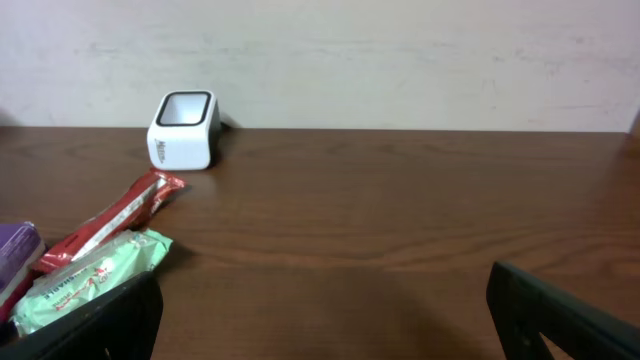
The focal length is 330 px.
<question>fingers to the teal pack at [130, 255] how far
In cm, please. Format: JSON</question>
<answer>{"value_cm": 24.7}</answer>
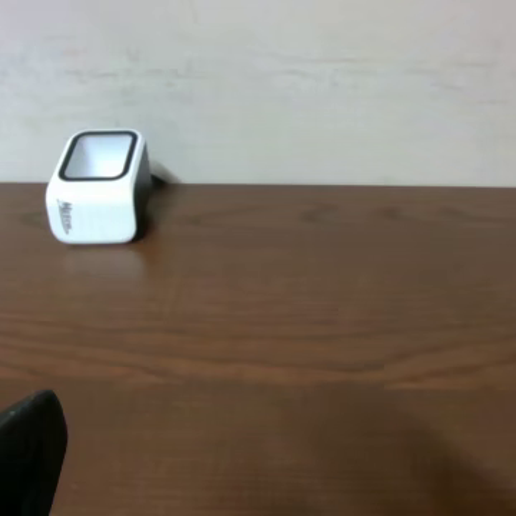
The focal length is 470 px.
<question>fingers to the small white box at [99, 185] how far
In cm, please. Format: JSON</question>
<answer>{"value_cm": 41.9}</answer>
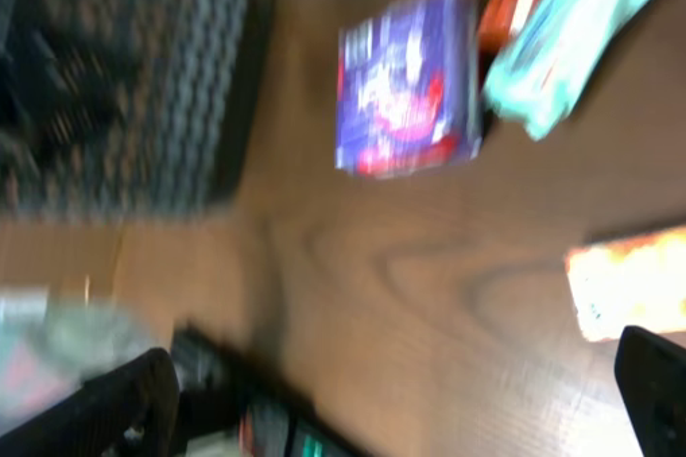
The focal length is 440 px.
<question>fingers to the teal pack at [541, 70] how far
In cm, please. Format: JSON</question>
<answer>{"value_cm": 25.1}</answer>
